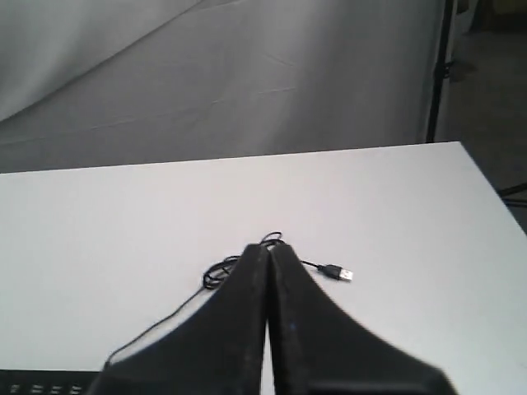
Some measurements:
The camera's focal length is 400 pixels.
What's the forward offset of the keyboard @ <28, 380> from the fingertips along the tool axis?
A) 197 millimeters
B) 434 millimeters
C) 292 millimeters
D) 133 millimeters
A) 197 millimeters
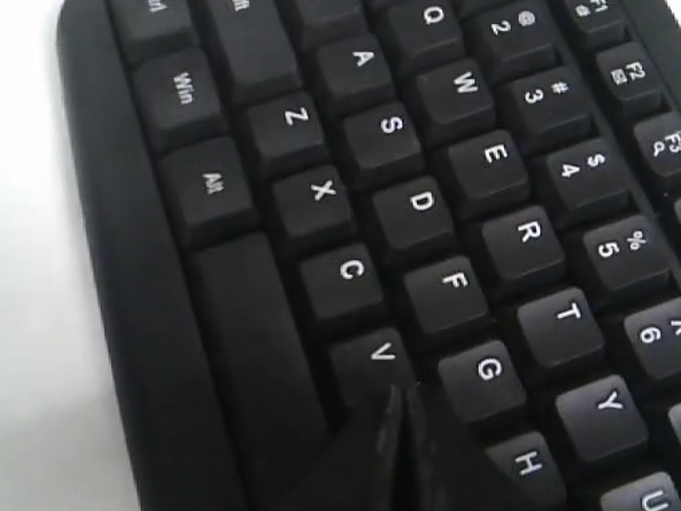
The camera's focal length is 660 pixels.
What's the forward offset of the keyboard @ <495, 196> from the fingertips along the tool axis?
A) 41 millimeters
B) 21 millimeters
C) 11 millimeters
A) 41 millimeters
